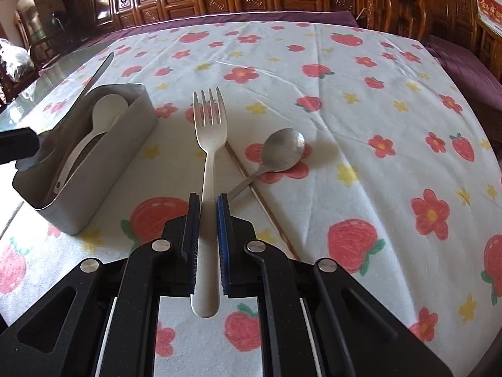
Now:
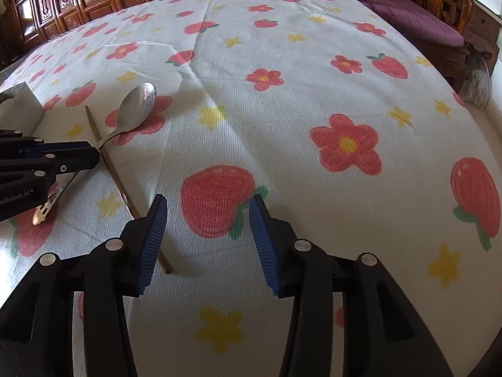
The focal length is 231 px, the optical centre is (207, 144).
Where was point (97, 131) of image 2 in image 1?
[240, 163]
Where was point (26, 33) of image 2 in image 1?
[100, 17]
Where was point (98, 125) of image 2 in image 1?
[239, 156]
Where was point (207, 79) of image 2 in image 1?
[338, 135]
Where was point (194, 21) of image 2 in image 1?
[309, 62]
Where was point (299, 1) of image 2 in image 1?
[396, 60]
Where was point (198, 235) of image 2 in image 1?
hidden
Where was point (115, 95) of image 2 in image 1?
[250, 126]
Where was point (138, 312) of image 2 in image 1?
hidden
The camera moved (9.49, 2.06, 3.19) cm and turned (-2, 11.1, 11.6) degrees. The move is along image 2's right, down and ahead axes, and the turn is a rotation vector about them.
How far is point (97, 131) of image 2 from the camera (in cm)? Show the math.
In image 1: (240, 163)
Lens distortion: too large to triangulate
Depth ≈ 20.3 cm
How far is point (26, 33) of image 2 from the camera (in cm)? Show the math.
In image 1: (100, 17)
Lens distortion: too large to triangulate
Depth ≈ 123.1 cm
